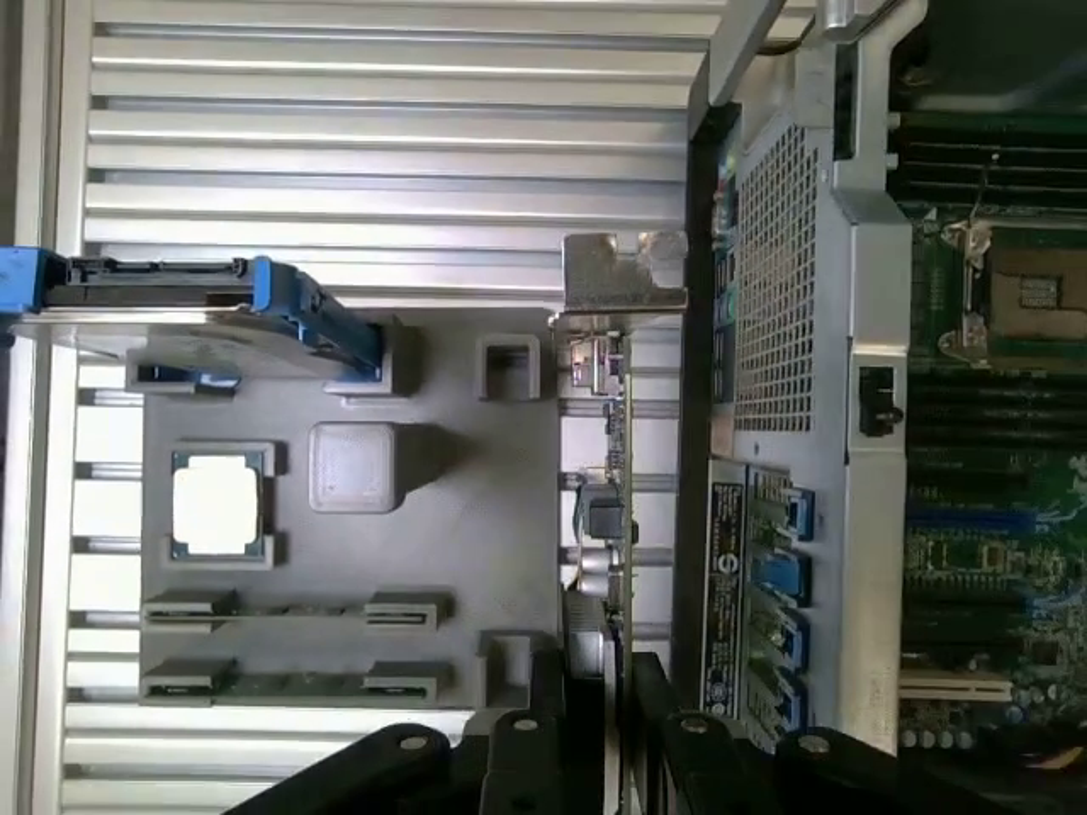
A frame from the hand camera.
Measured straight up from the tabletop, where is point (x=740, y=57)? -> 10.0 centimetres.
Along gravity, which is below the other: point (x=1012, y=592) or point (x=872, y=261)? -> Point (x=1012, y=592).
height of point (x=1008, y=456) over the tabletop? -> 2.3 centimetres.
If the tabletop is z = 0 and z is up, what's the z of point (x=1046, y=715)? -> 2.4 centimetres.
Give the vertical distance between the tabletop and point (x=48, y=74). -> 0.0 centimetres.
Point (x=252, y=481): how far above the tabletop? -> 2.1 centimetres.
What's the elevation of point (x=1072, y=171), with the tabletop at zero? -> 2.5 centimetres.
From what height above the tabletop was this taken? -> 35.9 centimetres.
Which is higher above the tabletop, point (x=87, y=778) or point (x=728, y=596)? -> Point (x=728, y=596).
